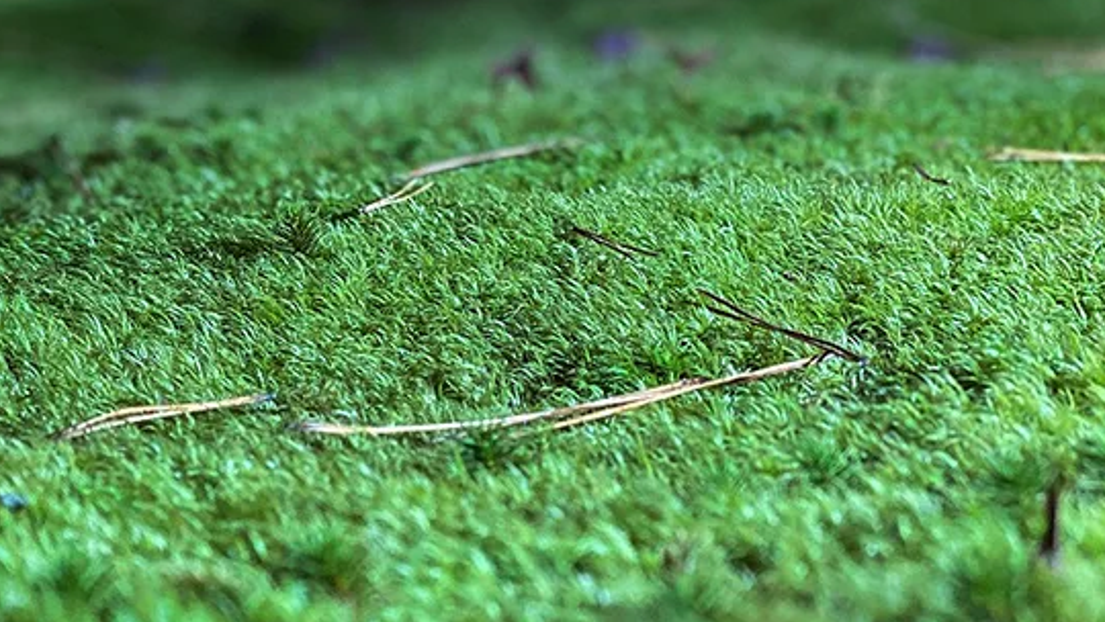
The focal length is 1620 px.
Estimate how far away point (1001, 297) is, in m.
0.293
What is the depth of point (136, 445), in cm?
27.5
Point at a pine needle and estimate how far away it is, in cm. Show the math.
Pixel: (565, 414)
Endpoints: (303, 430), (823, 357)
Size in the image = sqrt((823 - 303)**2 + (430 - 357)**2) = 525 px
Actual size ~ 9.0 cm
Depth = focal length * actual size / size in the image = 1620 * 9.0 / 525 = 27.8 cm
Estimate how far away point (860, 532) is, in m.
0.247
